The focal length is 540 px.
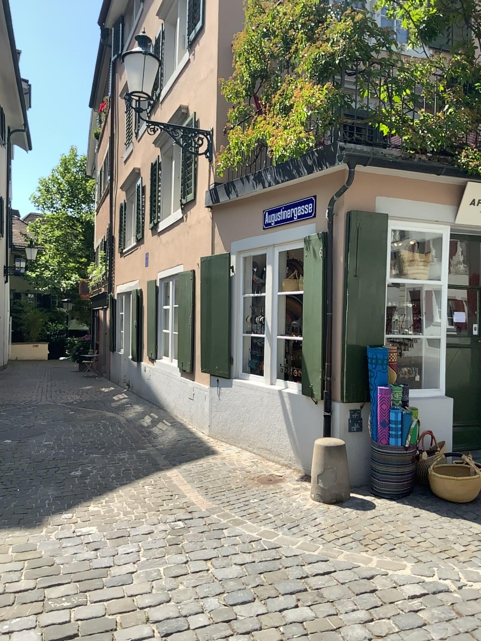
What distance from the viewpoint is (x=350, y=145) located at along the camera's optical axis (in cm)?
478

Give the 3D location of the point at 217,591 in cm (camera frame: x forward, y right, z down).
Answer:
(303, -13, 154)

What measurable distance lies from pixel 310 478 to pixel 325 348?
44.6 inches

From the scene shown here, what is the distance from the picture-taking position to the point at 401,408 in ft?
14.8

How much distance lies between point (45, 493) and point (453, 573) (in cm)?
331

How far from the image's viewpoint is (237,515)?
13.3 feet

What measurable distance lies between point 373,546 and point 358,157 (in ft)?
10.5

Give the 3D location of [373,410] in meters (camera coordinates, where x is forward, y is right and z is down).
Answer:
(4.75, 1.17, 0.82)

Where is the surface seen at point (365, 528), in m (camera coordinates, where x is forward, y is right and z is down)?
(3.85, 0.89, 1.51)

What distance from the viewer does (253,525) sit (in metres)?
3.88

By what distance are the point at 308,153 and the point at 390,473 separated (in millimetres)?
2963

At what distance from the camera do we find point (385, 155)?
4.76 metres

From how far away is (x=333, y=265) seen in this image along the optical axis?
4.81 m

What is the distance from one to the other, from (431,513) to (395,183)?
282 centimetres

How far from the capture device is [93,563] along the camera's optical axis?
337 centimetres

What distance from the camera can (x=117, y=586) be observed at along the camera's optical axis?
3.11 m

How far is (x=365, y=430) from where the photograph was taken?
191 inches
